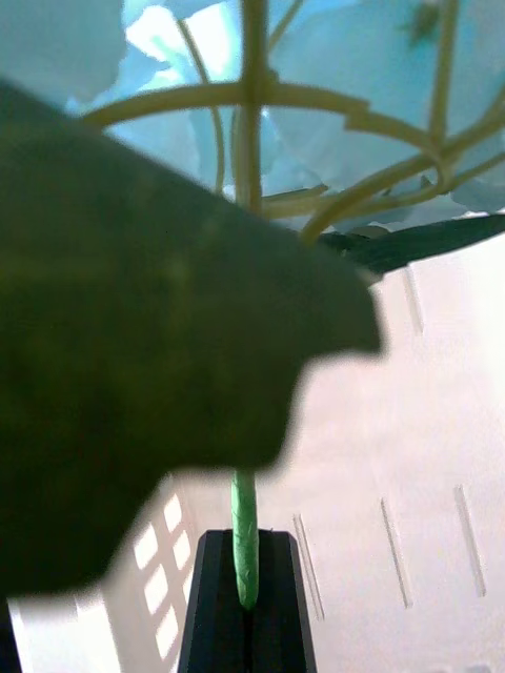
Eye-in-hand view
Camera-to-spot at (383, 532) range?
approx. 27.4 cm
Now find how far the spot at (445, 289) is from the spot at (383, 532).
approx. 16.6 cm
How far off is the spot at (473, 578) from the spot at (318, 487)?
approx. 11.6 cm
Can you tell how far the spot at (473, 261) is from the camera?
approx. 26.0 cm
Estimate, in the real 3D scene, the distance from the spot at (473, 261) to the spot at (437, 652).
approx. 25.5 cm
